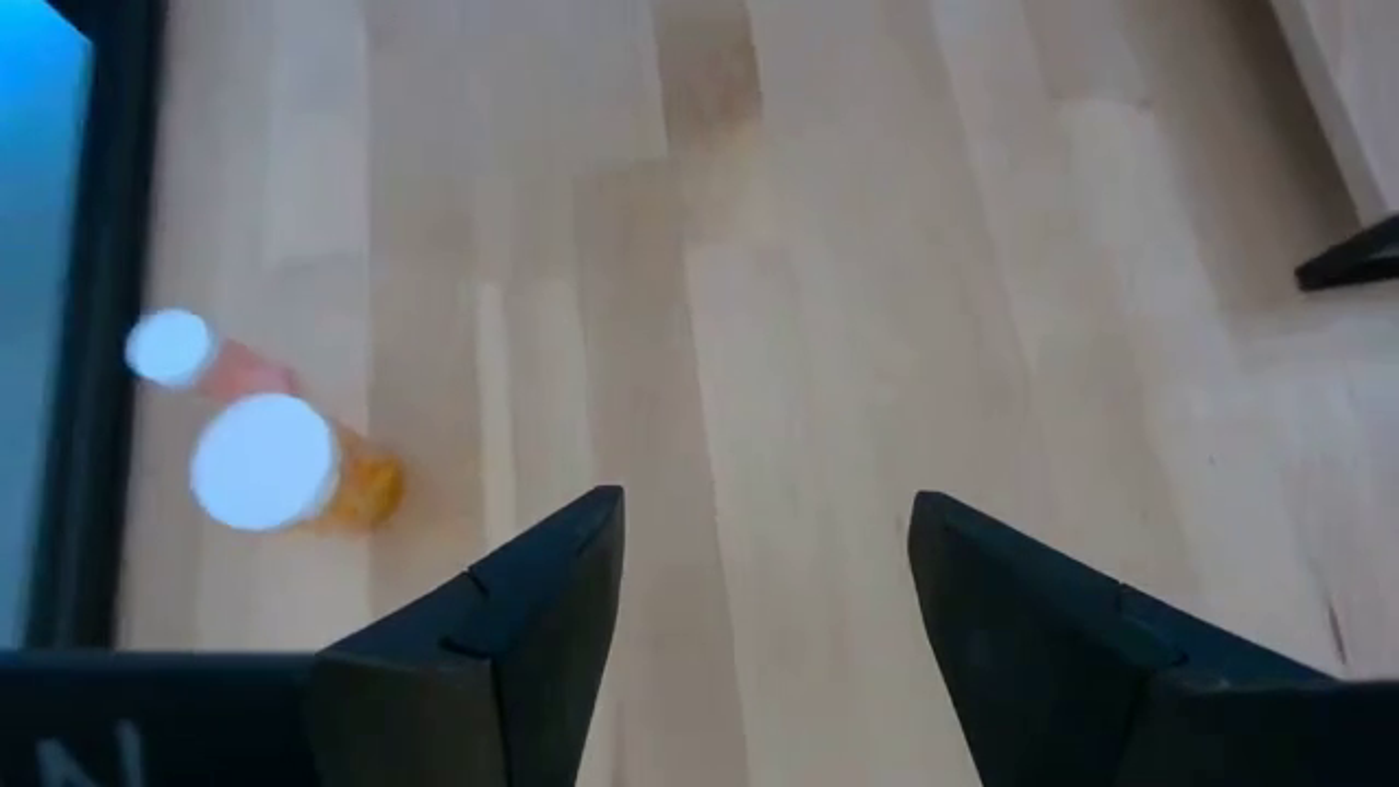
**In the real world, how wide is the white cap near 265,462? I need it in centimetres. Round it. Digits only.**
5

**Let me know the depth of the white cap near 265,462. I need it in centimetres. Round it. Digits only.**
23

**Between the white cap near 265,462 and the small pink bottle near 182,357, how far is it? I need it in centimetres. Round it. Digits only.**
5

